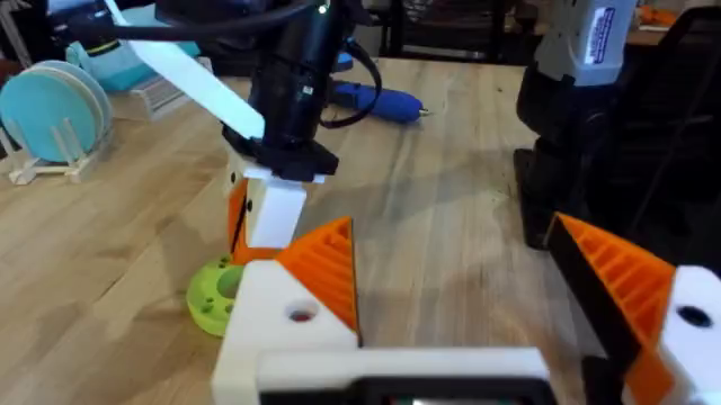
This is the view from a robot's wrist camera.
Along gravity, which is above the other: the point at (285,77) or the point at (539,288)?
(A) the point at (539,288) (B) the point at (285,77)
B
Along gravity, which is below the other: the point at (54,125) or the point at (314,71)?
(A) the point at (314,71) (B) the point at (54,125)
B
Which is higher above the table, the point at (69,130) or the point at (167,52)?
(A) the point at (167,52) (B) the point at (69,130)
A
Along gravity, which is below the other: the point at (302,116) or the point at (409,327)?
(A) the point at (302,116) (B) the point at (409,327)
B
